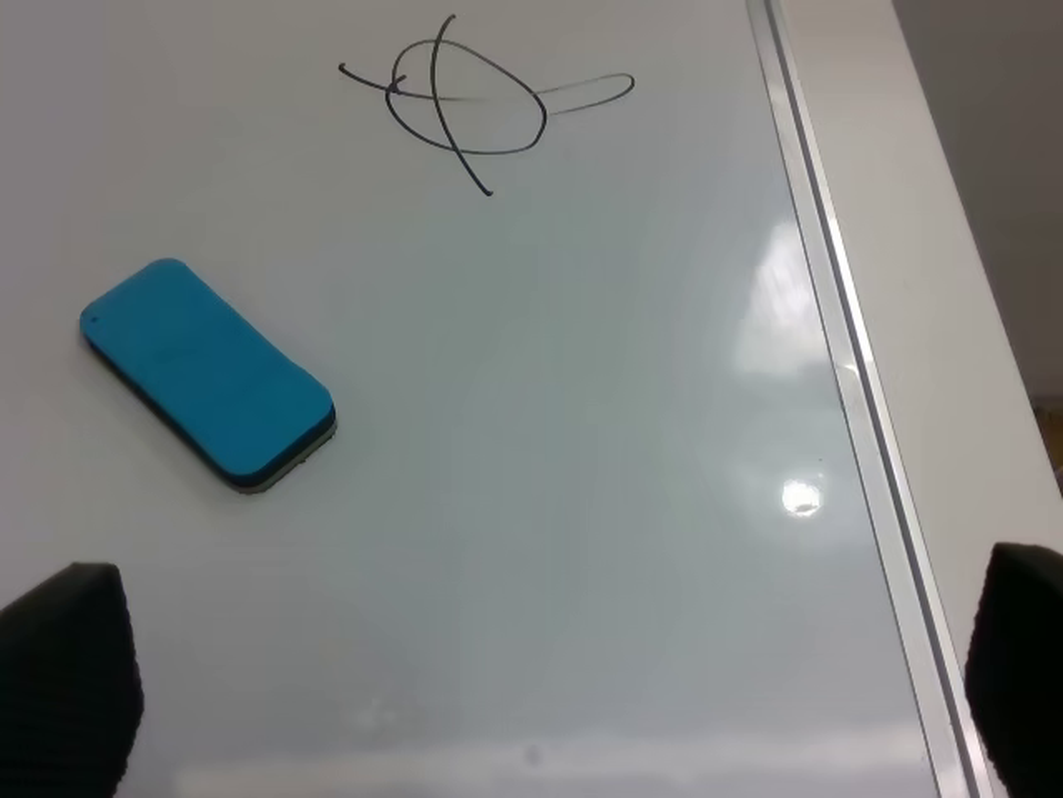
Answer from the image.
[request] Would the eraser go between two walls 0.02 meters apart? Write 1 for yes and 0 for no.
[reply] 0
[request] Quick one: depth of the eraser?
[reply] 0.396 meters
